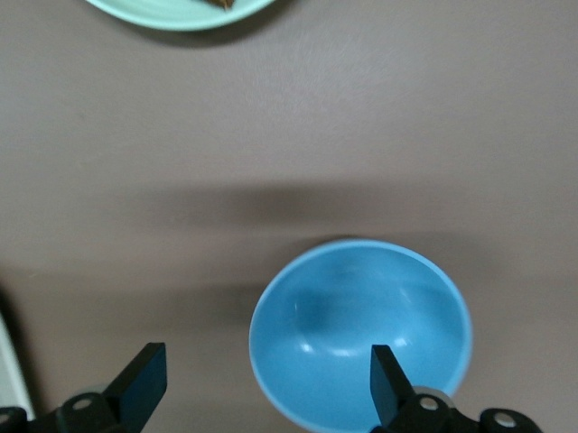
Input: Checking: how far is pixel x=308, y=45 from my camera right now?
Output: 22.4 centimetres
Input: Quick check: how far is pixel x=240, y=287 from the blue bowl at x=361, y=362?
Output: 10.6 centimetres
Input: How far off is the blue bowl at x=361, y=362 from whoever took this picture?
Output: 25.9 centimetres
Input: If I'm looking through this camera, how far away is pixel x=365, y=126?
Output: 23.5 centimetres
